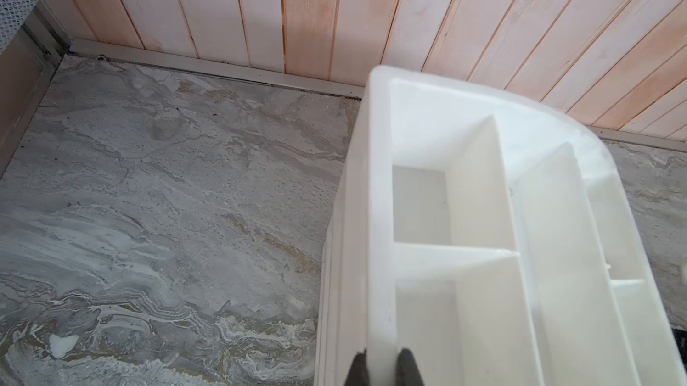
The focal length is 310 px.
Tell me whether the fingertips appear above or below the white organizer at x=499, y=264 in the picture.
below
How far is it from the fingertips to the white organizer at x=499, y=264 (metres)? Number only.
0.088
